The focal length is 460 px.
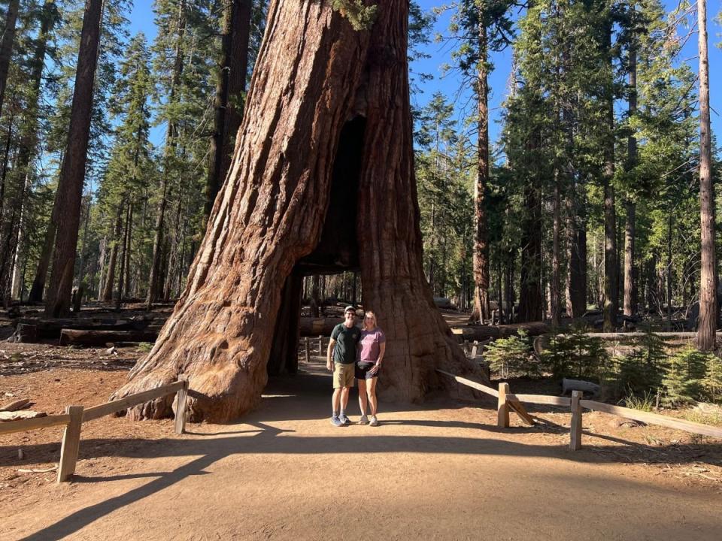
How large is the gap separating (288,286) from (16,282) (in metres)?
42.8

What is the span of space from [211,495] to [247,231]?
5198 mm

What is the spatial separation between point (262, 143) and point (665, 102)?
51.9 ft

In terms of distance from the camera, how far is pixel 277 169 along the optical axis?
28.9 feet

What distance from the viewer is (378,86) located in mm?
10477

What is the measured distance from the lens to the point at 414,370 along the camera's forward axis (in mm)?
8859

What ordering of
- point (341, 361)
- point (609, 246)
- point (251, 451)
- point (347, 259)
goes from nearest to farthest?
point (251, 451) < point (341, 361) < point (347, 259) < point (609, 246)

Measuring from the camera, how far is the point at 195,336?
757 cm

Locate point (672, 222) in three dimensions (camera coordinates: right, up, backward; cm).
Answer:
(2295, 352, -3356)

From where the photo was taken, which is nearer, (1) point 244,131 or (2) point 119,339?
(1) point 244,131

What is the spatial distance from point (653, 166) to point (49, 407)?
19398mm

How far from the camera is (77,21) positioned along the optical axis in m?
25.8

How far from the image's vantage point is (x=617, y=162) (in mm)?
20812

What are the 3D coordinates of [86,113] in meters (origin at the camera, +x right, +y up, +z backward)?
(-10.10, 5.76, -16.75)

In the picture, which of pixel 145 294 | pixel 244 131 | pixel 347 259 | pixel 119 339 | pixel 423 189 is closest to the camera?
pixel 244 131

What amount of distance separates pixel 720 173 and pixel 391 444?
28572 mm

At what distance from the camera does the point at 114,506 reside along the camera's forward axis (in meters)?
3.91

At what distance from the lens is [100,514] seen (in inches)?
148

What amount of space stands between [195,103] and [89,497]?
24645mm

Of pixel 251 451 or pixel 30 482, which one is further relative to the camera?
pixel 251 451

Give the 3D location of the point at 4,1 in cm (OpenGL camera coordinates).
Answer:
(-1633, 1233, -2091)

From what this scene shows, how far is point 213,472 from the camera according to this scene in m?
4.82

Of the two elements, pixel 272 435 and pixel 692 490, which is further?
pixel 272 435
